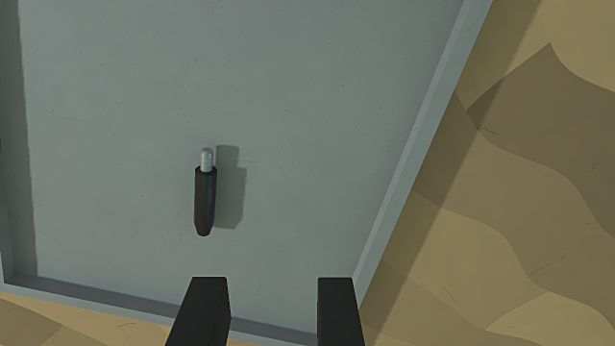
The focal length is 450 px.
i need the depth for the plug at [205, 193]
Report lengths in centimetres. about 20.9 centimeters
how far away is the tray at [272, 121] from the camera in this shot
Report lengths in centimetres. about 20.0 centimeters
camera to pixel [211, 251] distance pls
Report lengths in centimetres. about 23.9 centimeters
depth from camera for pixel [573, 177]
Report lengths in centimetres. about 21.0 centimeters
